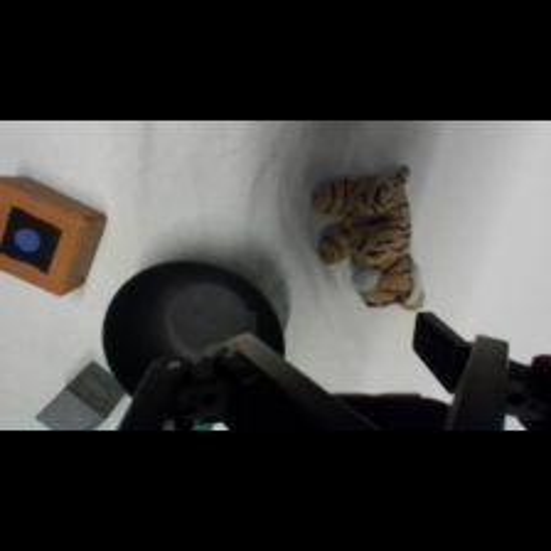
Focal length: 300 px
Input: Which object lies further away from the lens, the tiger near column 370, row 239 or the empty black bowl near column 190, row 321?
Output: empty black bowl
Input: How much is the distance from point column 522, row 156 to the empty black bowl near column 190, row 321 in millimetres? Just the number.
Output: 382
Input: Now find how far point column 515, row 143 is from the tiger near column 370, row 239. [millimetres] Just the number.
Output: 182
